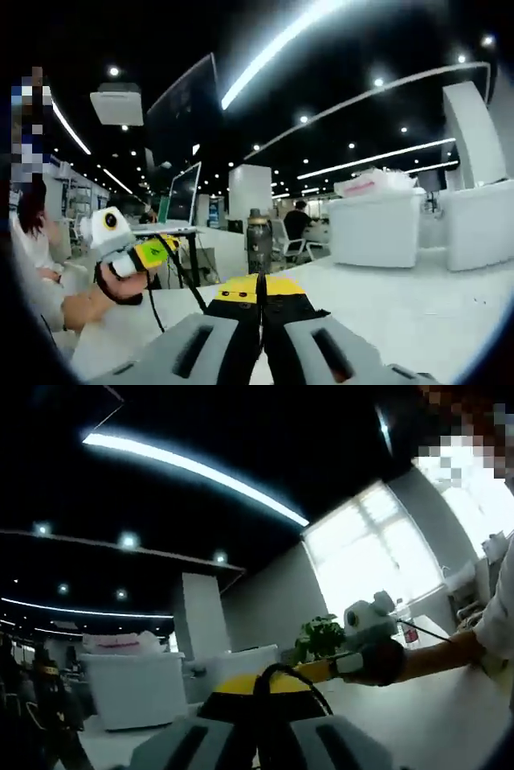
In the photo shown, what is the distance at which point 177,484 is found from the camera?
1.96 m

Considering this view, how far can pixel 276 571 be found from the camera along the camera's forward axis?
337.1 cm

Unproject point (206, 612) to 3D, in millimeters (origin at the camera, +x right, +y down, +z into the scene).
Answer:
(-851, 572, 2972)

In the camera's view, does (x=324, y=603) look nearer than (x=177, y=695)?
No

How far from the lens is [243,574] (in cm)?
402.0

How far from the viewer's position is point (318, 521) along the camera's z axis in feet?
9.26

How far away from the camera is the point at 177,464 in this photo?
134.4 centimetres

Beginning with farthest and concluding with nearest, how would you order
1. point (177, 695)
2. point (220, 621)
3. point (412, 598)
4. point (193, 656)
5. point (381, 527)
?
point (220, 621)
point (193, 656)
point (381, 527)
point (412, 598)
point (177, 695)

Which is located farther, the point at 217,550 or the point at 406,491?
the point at 217,550

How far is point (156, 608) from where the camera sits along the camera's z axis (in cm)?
446.0

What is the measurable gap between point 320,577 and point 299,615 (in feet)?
2.27

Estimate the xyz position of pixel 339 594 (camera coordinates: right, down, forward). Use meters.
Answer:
(1.170, 0.238, 2.441)

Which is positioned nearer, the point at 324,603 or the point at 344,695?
the point at 344,695

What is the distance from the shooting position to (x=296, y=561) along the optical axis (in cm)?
306.9

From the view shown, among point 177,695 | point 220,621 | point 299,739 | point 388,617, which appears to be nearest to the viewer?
point 299,739

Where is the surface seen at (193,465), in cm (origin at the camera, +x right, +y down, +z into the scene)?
(-58.8, -104.1, 140.8)

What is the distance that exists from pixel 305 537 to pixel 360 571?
3.762ft

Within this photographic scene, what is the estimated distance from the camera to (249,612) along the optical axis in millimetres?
3736

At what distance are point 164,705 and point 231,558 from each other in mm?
3152

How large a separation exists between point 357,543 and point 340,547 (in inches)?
11.22

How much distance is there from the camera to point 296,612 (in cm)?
289.1

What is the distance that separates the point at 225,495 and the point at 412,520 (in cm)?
255.0

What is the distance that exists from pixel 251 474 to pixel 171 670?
2263 millimetres
